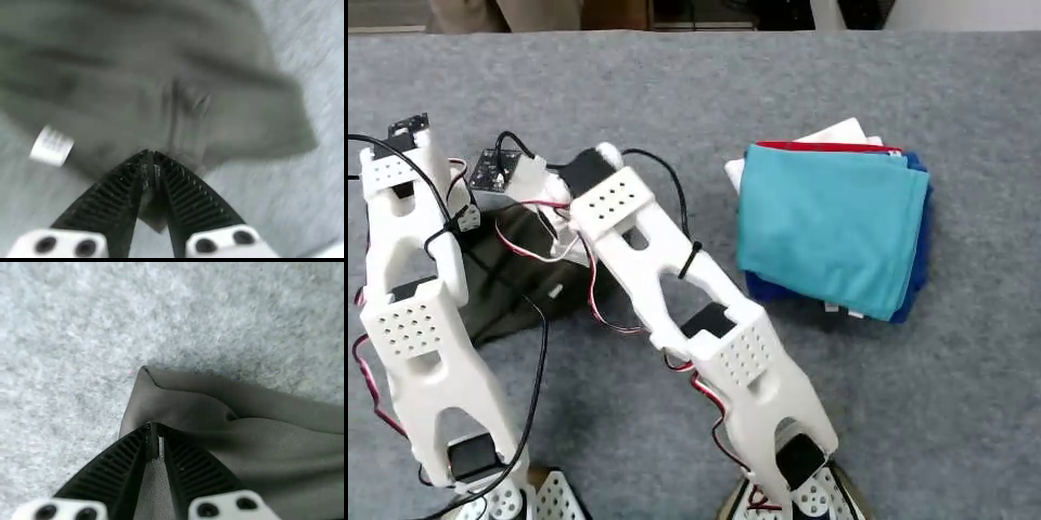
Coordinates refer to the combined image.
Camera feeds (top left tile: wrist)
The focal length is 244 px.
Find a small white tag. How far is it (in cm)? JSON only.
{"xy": [51, 145], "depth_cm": 16.1}
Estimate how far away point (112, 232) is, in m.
0.08
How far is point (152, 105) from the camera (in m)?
0.15
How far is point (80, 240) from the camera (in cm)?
7.2
